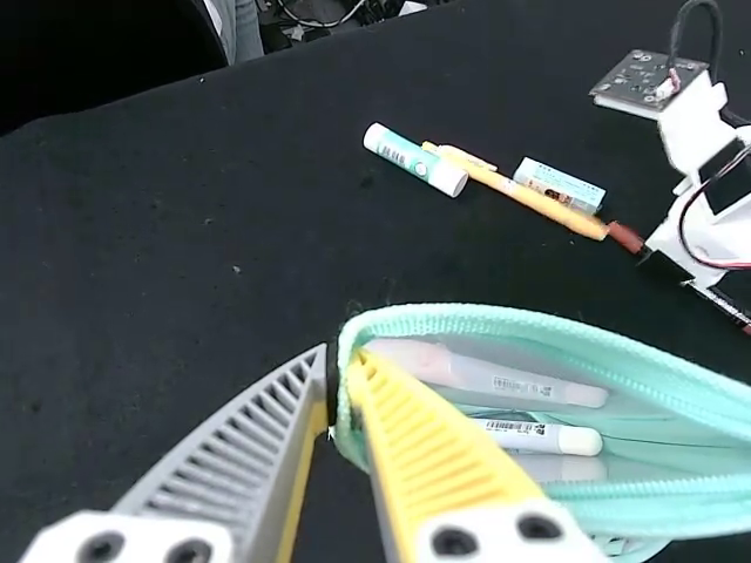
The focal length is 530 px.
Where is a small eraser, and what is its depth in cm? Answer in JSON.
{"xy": [565, 188], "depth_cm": 31.6}
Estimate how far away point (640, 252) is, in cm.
30.6
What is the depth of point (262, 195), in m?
0.330
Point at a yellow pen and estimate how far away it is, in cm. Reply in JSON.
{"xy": [481, 170], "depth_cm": 32.3}
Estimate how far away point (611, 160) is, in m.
0.329
